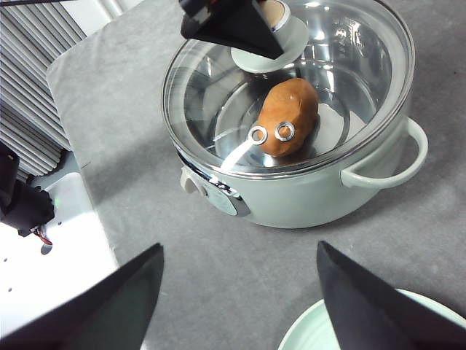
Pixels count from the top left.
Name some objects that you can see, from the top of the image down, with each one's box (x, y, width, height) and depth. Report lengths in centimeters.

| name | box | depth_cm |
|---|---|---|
| orange sweet potato | [257, 78, 61, 79] | 33.9 |
| light green plate | [278, 289, 188, 61] | 31.6 |

